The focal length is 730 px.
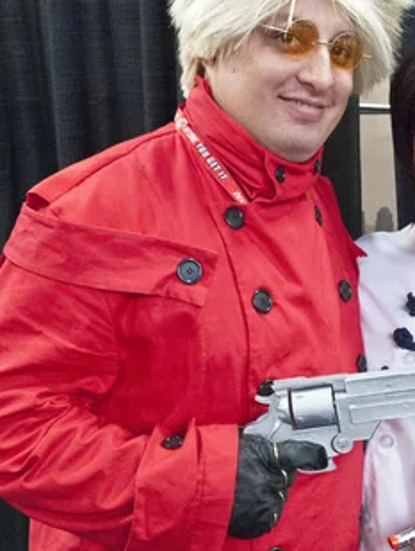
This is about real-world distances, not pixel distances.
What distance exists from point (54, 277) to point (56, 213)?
84 millimetres

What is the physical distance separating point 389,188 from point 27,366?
0.94m

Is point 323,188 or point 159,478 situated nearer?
point 159,478

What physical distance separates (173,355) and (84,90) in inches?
36.0

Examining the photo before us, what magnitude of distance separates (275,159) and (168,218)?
0.16 meters

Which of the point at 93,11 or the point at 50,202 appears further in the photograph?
the point at 93,11

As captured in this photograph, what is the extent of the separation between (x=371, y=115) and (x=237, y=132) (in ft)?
2.14

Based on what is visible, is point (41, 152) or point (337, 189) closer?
point (337, 189)

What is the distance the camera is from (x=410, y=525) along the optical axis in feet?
3.24

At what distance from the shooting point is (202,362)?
0.90m

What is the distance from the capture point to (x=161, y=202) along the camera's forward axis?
0.94m

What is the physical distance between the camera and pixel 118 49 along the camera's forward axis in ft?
5.29

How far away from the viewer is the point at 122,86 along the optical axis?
5.34 ft

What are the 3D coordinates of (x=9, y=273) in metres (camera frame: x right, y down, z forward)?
(-0.23, 0.00, 0.90)

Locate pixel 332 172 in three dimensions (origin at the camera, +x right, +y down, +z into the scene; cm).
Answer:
(25, -20, 147)

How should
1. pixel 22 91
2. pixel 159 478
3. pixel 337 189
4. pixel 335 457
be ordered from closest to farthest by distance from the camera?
pixel 159 478
pixel 335 457
pixel 337 189
pixel 22 91

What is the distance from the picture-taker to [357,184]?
1.47 m

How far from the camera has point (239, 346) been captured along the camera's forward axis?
901 mm

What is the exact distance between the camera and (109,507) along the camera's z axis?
2.68 ft

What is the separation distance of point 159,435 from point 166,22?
3.11ft

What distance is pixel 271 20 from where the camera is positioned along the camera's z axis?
921 millimetres

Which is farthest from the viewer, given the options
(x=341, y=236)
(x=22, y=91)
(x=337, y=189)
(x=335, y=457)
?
(x=22, y=91)

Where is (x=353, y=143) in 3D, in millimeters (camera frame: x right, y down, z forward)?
(290, -258, 1453)
